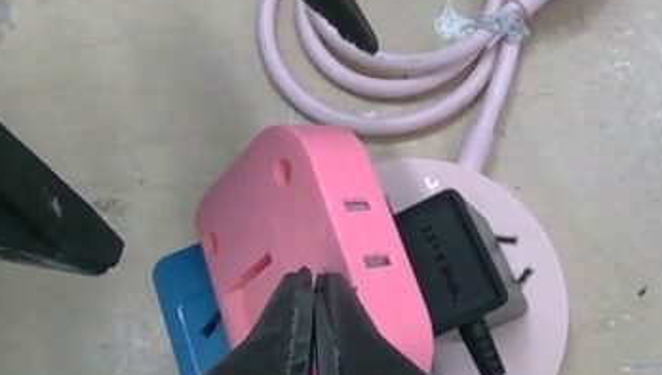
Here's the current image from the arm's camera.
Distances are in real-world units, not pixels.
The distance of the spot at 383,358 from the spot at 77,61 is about 0.29 m.
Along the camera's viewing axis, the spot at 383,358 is 0.10 m out.
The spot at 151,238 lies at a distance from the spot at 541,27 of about 0.17 m.
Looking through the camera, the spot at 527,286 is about 0.29 m away.
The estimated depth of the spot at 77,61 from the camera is 0.35 m.
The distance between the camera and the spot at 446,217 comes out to 0.22 m.
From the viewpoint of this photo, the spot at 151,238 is 0.32 m away.
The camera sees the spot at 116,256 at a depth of 0.23 m.
